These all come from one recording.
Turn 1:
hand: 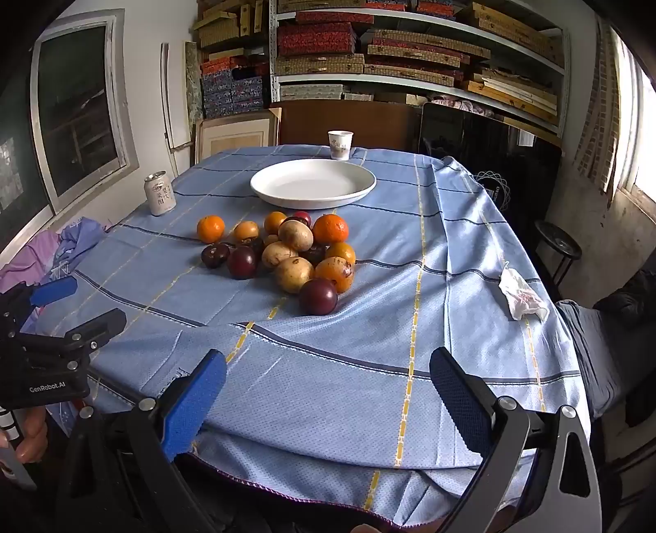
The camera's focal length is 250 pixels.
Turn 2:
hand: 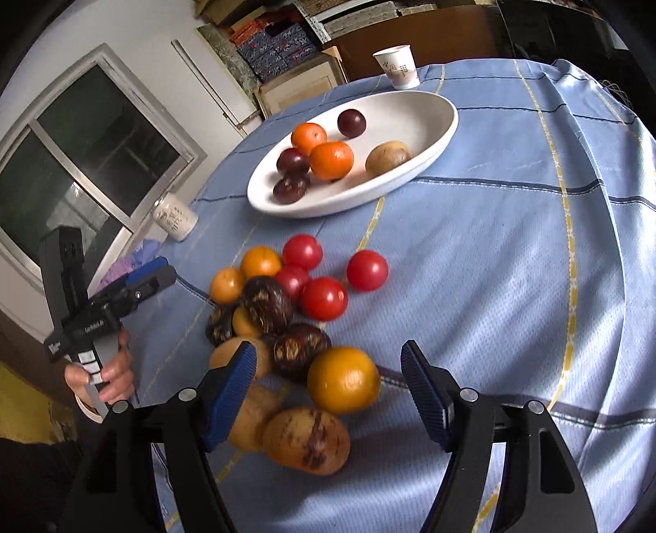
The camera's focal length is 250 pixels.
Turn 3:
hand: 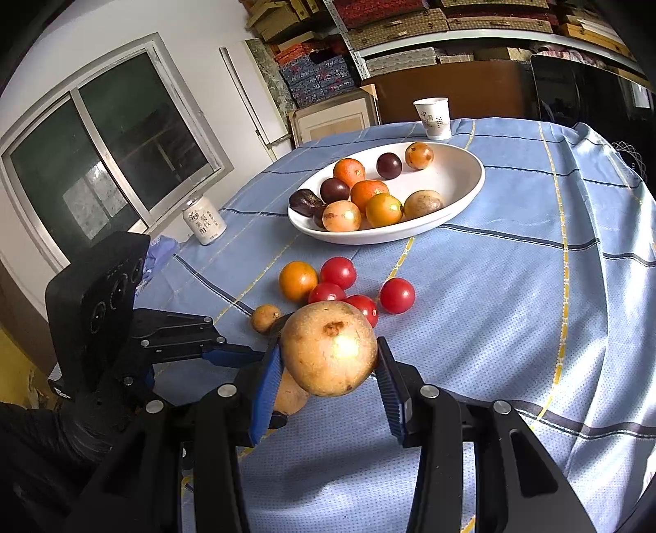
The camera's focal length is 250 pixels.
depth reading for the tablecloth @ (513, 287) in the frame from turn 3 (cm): 16.2
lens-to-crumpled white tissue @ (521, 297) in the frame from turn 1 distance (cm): 26.5
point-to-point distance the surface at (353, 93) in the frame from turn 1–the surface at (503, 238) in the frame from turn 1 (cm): 139.3
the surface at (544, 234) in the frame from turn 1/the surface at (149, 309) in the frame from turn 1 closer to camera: surface at (149, 309) in the frame from turn 1
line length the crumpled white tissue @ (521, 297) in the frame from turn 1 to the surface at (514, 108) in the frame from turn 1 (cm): 154.0
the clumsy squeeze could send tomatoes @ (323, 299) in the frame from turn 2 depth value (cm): 15.5
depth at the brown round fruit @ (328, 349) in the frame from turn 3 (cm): 9.7
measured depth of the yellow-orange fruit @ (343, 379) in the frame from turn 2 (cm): 11.2
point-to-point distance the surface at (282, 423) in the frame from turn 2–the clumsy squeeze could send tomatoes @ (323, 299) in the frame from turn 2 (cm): 7.8
